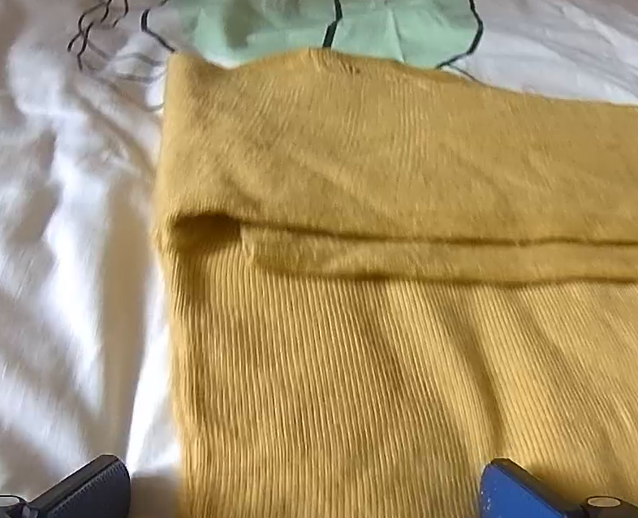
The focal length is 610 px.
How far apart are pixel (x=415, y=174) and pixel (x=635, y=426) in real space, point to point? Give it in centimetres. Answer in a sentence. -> The Euclidean distance from pixel (x=415, y=174) to pixel (x=635, y=426) measures 11.9 centimetres.
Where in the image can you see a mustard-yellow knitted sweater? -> (x=476, y=354)
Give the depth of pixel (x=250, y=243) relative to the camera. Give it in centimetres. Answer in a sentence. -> Pixel (x=250, y=243) lies at roughly 18.8 centimetres from the camera.
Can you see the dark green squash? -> No
